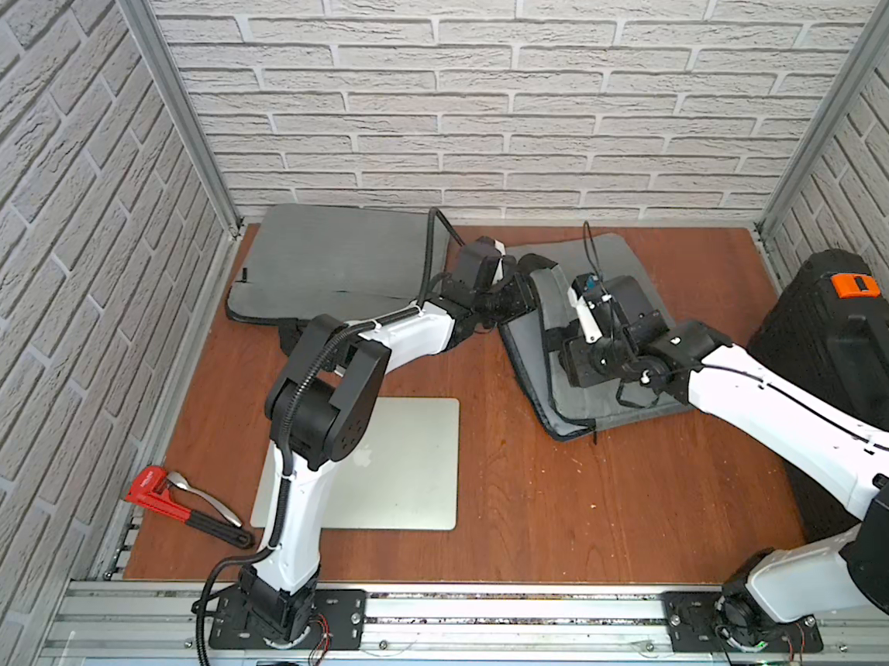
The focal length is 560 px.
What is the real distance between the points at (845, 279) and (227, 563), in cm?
89.5
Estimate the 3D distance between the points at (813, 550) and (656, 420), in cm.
37.3
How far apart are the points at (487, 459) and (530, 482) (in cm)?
7.5
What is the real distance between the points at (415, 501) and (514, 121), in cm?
70.3
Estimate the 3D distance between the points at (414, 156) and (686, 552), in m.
0.84
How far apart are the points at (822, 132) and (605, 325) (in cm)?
71.3
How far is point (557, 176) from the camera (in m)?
1.18
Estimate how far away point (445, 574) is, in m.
0.80
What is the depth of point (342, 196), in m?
1.22
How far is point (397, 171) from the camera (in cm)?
117.3
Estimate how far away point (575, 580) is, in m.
0.79
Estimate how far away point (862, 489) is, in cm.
44.4
